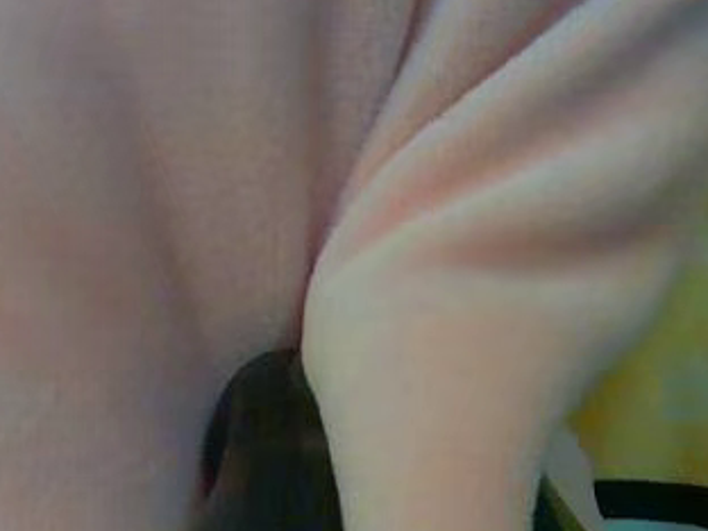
What's the camera's distance to the surface at (51, 280)? Answer: Approx. 0.084 m
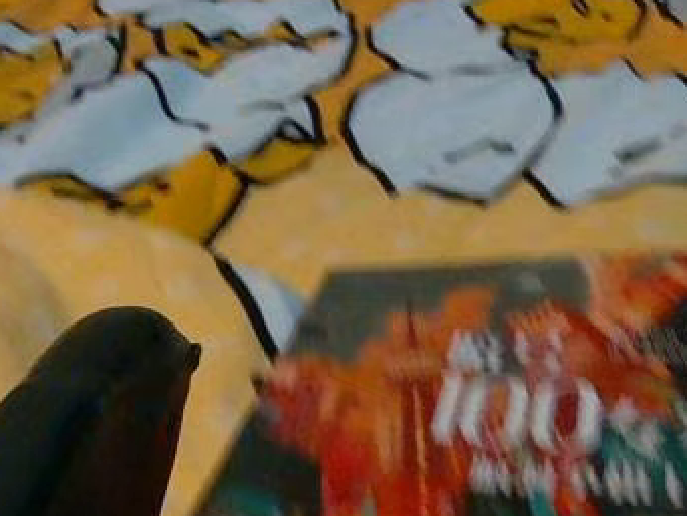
What's the camera's distance to the dark book at (494, 502)? Answer: Approx. 0.187 m
